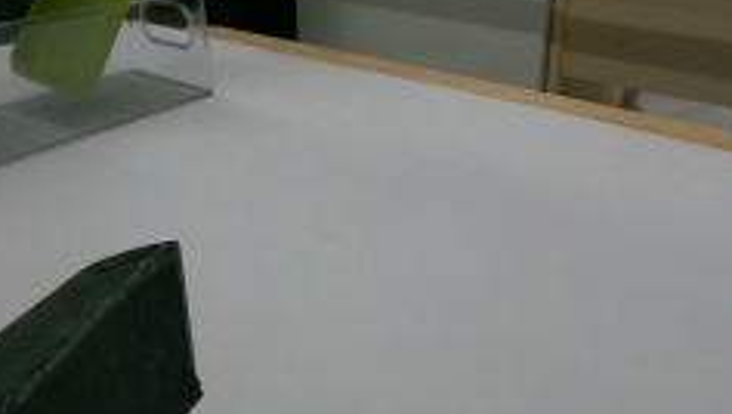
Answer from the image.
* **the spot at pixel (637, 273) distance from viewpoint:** 0.281m.
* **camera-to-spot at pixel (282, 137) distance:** 0.428m.
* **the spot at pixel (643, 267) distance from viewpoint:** 0.284m.
